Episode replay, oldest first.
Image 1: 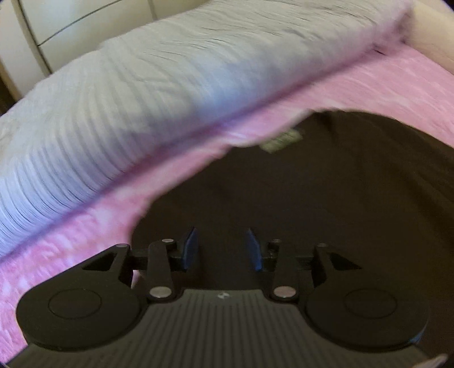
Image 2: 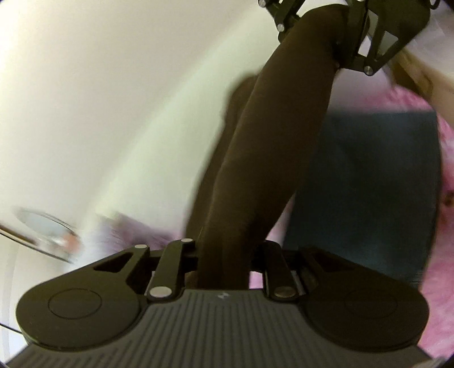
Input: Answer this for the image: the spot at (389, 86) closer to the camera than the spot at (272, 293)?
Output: No
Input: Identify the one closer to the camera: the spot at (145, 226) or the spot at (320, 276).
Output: spot at (320, 276)
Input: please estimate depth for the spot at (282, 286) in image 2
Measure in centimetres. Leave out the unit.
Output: 6.5
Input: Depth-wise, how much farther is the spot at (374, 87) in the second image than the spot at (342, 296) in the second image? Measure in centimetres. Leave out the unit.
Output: 19.6
